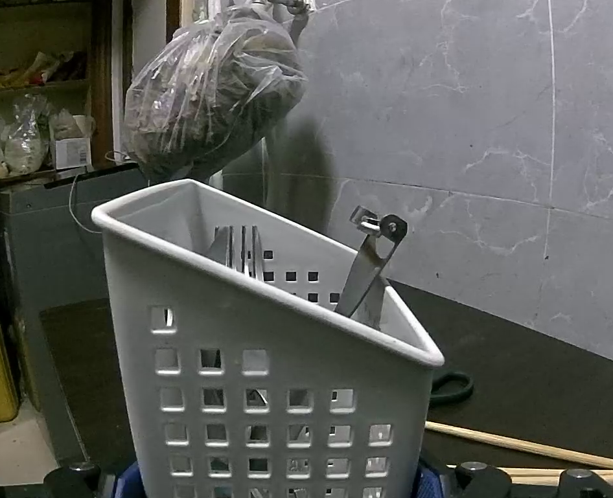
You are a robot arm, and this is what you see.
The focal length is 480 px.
<question>Range to the dark countertop at pixel x=564, y=360?</question>
<answer>around 0.44 m</answer>
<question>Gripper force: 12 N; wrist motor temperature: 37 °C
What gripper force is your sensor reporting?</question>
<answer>12 N</answer>
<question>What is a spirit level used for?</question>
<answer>A spirit level is used to check whether a surface is perfectly horizontal or vertical.</answer>
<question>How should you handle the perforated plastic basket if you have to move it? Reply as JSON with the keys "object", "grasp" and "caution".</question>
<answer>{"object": "perforated plastic basket", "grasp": "hold it firmly by a side wall or the rim", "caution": "keep it upright and move slowly so the metal utensils do not spill"}</answer>
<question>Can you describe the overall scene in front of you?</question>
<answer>A pale plastic basket with square holes and a slanted rim stands in front of me, holding metal utensils. Behind it are a dark counter, a grey marble-patterned wall and a hanging, filled clear plastic bag. Cluttered shelves are visible at the left.</answer>
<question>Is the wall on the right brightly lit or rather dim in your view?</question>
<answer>Rather dim</answer>
<question>The spot at pixel x=109, y=126 and the spot at pixel x=575, y=10: which is further from the camera?</question>
<answer>the spot at pixel x=109, y=126</answer>
<question>For this image, determine the depth of the spot at pixel x=98, y=154.</question>
<answer>around 1.78 m</answer>
